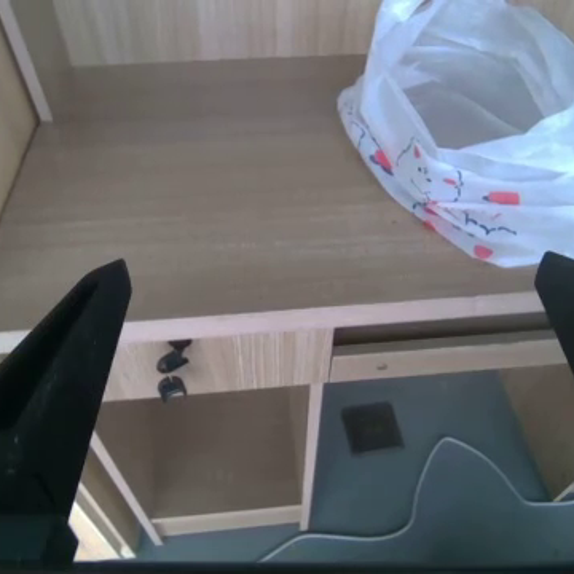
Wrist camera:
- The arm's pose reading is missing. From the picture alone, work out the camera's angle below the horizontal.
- approx. 49°
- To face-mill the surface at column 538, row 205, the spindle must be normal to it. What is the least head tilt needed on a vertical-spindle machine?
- approx. 87°
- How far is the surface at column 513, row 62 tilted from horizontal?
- approx. 88°
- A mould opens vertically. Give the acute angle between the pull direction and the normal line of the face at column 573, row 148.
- approx. 73°
